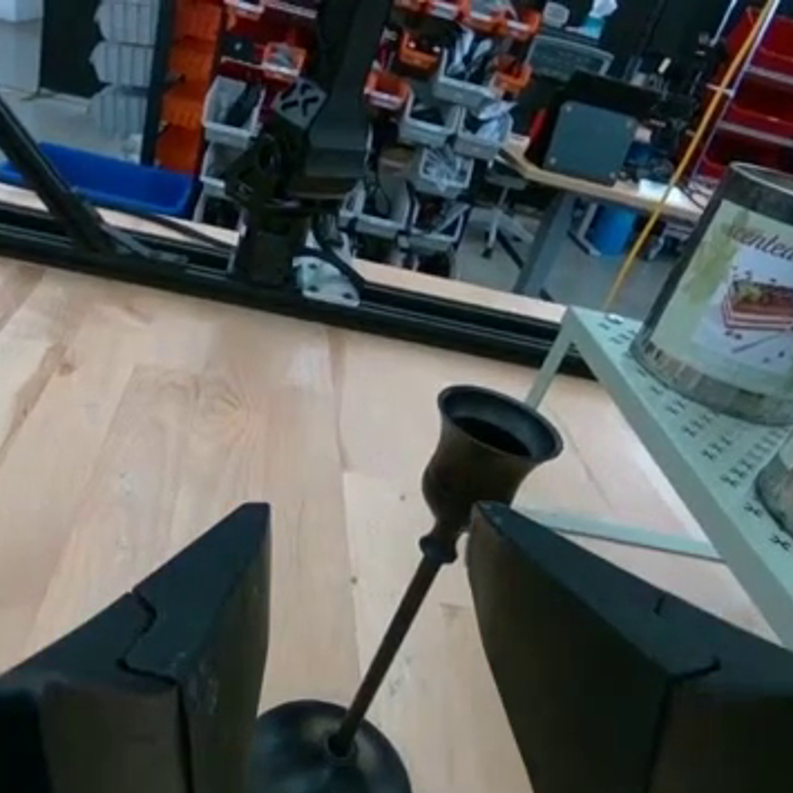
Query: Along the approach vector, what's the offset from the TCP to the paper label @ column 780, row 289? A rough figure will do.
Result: 17 centimetres
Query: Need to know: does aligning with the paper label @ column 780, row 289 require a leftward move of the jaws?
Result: no
